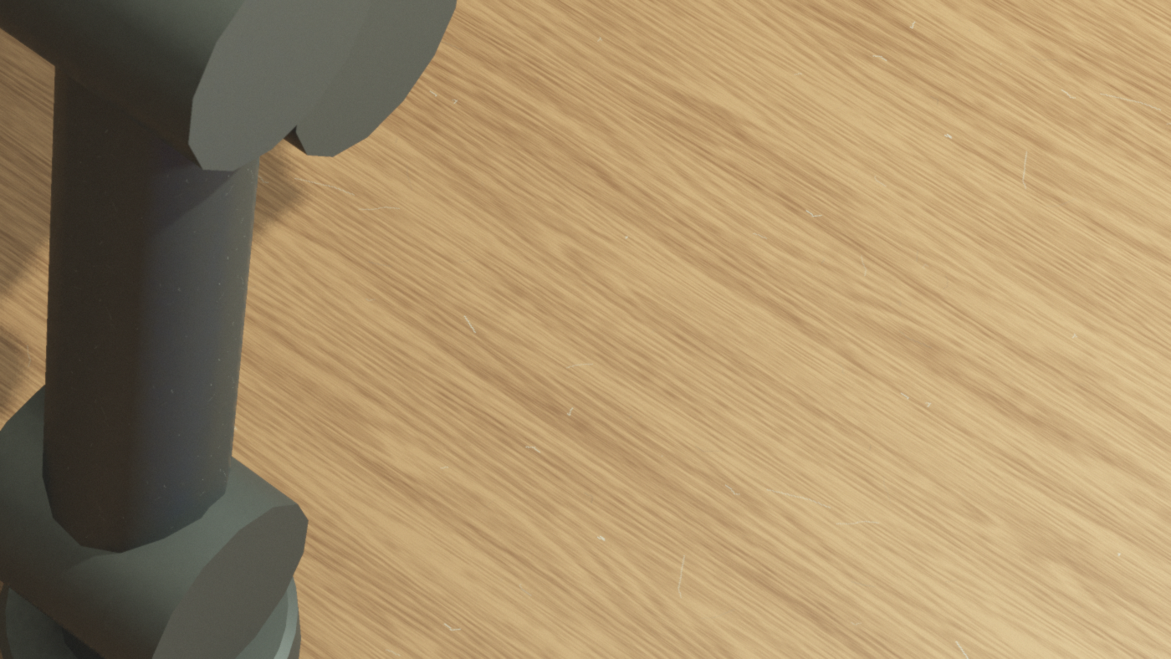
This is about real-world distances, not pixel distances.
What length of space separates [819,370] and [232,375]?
1.179 ft

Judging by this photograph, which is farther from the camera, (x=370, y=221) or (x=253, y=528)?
(x=370, y=221)

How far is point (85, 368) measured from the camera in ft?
4.625

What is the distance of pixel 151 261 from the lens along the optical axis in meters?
1.354

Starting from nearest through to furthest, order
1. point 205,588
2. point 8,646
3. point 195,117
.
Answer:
point 195,117 < point 205,588 < point 8,646

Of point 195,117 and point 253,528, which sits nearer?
point 195,117

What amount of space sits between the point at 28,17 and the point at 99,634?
32.4 centimetres

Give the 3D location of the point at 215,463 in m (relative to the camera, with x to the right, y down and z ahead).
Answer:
(-0.145, 0.053, 1.473)

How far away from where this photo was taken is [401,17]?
1.421 metres

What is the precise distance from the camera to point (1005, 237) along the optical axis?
5.725ft

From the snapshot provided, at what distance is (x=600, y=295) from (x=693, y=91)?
0.123 metres

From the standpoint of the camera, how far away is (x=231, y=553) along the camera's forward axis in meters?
1.494

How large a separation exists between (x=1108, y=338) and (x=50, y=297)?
0.535 metres

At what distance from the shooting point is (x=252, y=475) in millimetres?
1526

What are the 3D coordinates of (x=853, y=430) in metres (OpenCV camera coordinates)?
(0.120, 0.045, 1.690)

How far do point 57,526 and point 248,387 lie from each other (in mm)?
214

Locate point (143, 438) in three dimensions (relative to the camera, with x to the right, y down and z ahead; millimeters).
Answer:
(-168, 42, 1433)

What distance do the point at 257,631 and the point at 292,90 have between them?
0.341 metres

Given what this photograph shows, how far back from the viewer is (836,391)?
1700mm

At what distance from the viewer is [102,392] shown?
141.6 centimetres

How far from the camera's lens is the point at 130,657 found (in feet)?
4.919

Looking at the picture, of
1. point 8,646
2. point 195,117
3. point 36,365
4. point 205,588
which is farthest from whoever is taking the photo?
point 36,365
